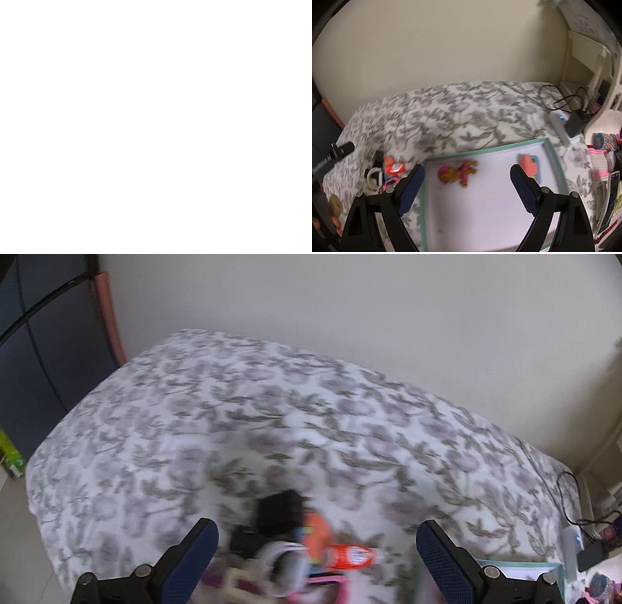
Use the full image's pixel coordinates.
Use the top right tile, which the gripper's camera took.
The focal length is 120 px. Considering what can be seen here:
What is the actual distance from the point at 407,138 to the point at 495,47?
1.476 ft

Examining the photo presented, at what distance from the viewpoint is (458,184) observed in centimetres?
22.9

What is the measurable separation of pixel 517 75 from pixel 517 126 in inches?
10.85

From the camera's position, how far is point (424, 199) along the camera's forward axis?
20.1 cm

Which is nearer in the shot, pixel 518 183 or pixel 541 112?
pixel 518 183

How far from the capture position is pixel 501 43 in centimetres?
34.4

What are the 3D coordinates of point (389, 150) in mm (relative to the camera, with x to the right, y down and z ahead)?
(-242, 56, 312)

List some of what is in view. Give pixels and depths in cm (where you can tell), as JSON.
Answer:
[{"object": "glue tube", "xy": [394, 167], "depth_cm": 23.8}, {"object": "black adapter", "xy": [574, 125]}, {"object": "white power strip", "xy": [562, 128], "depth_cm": 23.7}]

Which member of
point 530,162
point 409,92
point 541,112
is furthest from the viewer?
point 409,92

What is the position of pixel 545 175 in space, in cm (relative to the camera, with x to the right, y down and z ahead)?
(17.3, 9.2, 20.5)

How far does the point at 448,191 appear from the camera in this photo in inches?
8.79

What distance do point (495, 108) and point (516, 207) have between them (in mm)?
271

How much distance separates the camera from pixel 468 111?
354 mm

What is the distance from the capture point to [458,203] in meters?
0.205

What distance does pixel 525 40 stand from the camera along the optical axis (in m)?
0.313

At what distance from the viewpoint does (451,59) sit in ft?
1.335

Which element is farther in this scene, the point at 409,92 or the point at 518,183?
the point at 409,92

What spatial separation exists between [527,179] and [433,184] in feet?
0.690
